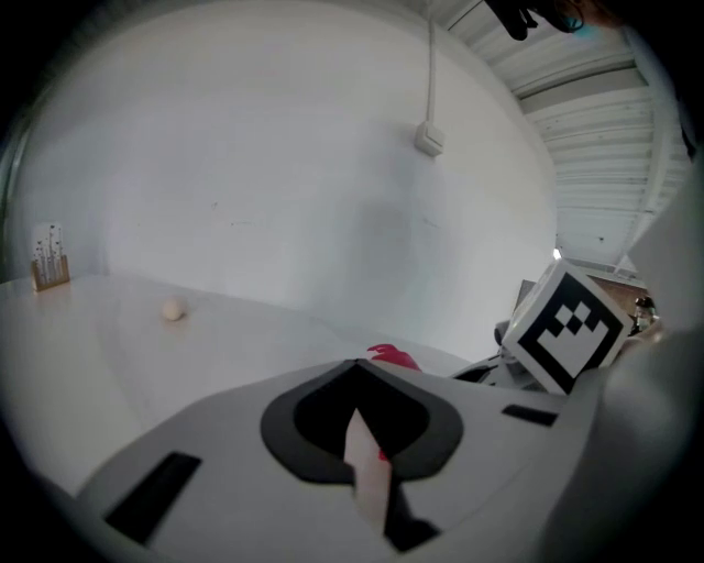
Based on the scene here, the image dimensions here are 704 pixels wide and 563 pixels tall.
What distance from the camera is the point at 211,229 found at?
30.8 centimetres

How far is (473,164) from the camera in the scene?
1.603 feet

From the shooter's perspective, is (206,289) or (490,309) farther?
(490,309)

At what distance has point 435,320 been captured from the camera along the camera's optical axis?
0.569 meters

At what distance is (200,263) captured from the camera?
313mm

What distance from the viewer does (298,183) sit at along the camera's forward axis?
1.141 feet

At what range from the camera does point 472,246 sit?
559 mm

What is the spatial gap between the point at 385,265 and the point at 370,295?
9.4 centimetres

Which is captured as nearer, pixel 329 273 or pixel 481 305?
pixel 329 273

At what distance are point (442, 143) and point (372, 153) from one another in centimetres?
23.7

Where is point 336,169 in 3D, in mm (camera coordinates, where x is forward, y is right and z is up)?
(365, -42, 277)

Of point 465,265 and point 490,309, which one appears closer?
point 465,265

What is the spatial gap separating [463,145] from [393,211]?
0.455 metres

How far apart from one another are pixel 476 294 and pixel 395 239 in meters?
0.490

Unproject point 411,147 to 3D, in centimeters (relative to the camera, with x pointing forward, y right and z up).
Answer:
(40.7, 17.9, 40.6)

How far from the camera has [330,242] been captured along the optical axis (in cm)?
40.0

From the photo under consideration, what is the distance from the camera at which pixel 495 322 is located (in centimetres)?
75.0

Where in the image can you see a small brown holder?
[46, 268]
